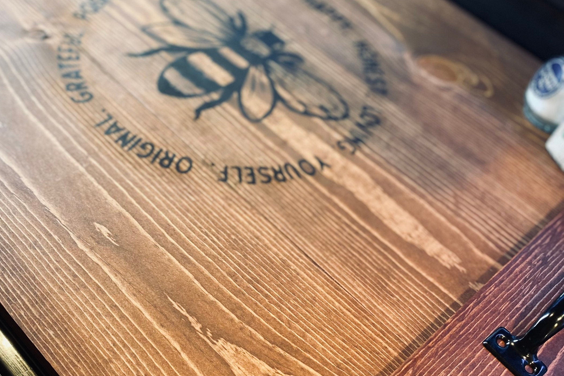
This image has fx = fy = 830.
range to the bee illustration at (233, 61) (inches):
31
